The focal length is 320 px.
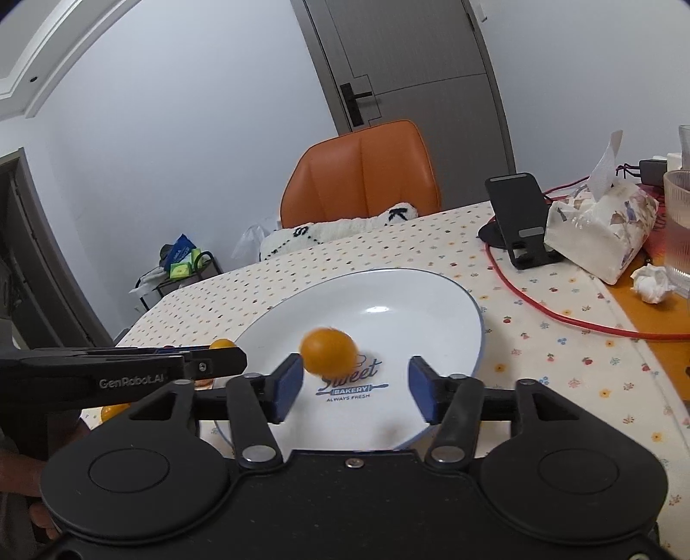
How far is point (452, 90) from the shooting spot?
4.498 feet

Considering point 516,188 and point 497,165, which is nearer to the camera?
point 516,188

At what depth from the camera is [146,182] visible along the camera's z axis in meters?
1.705

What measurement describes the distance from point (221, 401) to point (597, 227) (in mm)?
290

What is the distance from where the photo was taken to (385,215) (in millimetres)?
709

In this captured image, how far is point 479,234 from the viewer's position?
38.4 cm

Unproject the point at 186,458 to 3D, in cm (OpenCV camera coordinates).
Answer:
(-3.3, 3.4, 5.0)

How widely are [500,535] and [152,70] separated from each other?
7.406 feet

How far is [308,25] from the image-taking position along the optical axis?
48.53 inches

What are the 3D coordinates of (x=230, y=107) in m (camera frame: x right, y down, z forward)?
(-0.688, -0.979, 1.486)

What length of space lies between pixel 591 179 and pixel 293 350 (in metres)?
0.312

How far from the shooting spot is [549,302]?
234mm

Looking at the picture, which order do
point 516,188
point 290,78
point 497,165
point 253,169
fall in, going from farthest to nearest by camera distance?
point 253,169 → point 497,165 → point 290,78 → point 516,188

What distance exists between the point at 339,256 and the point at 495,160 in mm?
1467

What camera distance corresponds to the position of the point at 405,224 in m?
0.505

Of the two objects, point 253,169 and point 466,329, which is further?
point 253,169

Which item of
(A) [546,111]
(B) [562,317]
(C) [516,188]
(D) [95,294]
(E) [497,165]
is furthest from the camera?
(D) [95,294]

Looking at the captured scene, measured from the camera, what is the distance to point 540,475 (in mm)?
45

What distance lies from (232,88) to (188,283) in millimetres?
1184

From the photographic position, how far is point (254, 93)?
144.4cm

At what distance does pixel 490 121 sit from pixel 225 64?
4.817ft

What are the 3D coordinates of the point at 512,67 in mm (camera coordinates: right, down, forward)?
(701, -969, 1062)
